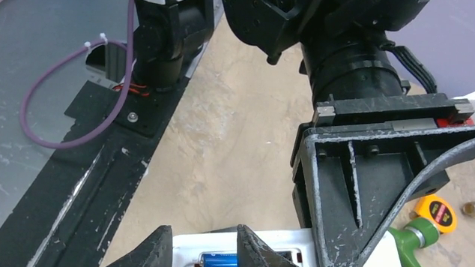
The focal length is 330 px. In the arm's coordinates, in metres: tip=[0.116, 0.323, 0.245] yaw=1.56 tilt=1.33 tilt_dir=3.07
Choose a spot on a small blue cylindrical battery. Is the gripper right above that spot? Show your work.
Small blue cylindrical battery: pixel (217, 263)
Where the gripper would land: (189, 255)
Offset right in the picture ~ 0.015 m
Offset up in the picture ~ -0.005 m
Picture right, in the arm's axes = (cos(yaw), sin(yaw)) = (cos(1.56), sin(1.56)) = (0.011, 1.000)
Picture up, in the arm's axes = (-sin(yaw), cos(yaw)) = (-1.000, 0.011)
Move = offset right * picture right + offset up * picture up = 0.015 * (0.011, 1.000) + (-0.005) * (-1.000, 0.011) = (0.005, 0.015) m
Target = tip + move = (0.116, 0.323) + (0.005, 0.015) = (0.121, 0.338) m
Distance to move = sqrt(0.005**2 + 0.015**2) = 0.016 m
Lined up (within 0.02 m)? 0.016 < 0.02, so yes
